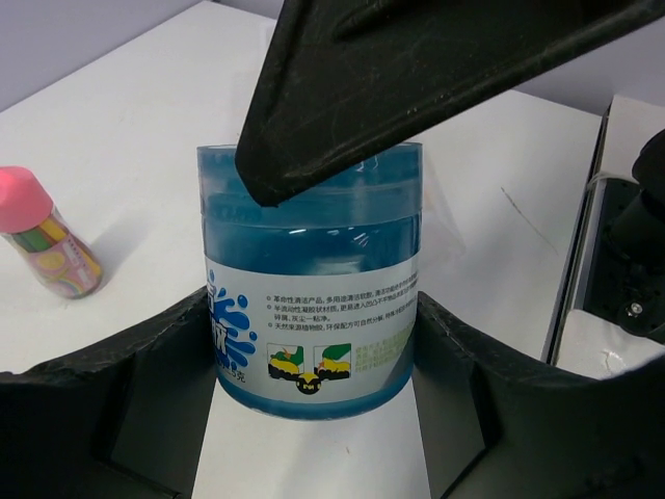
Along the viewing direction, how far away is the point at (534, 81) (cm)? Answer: 61.1
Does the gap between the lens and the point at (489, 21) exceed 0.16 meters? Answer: No.
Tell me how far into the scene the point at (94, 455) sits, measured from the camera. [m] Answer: 0.069
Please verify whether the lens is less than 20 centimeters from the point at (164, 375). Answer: Yes.
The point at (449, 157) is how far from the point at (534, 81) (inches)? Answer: 9.6
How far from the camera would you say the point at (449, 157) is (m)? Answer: 0.497
